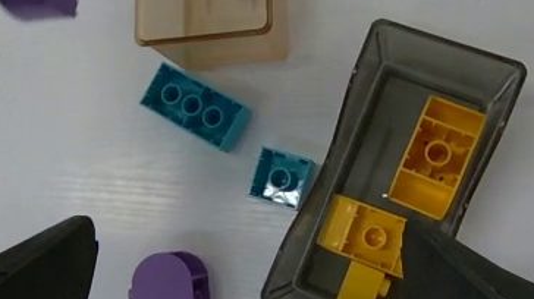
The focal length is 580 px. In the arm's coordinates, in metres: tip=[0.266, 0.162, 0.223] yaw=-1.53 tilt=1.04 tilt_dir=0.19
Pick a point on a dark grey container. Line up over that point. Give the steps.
Dark grey container: pixel (490, 81)
Where the gripper would land: (343, 239)
Gap right in the image ≈ 0.083 m
Gap up in the image ≈ 0.085 m
Image right, in the arm's axes = (cos(yaw), sin(yaw)) = (cos(-1.53), sin(-1.53)) = (0.041, -0.999)
Image up, in the arm's axes = (-sin(yaw), cos(yaw)) = (0.999, 0.041)
Move = gap right × image right + gap up × image up = 0.083 × (0.041, -0.999) + 0.085 × (0.999, 0.041) = (0.088, -0.079) m
Target = tip + move = (0.266, 0.162) + (0.088, -0.079) = (0.354, 0.083) m
Length of the move = √(0.088² + (-0.079)²) = 0.118 m
Lined up to begin with (within 0.02 m)? 0.118 ≥ 0.02, so no
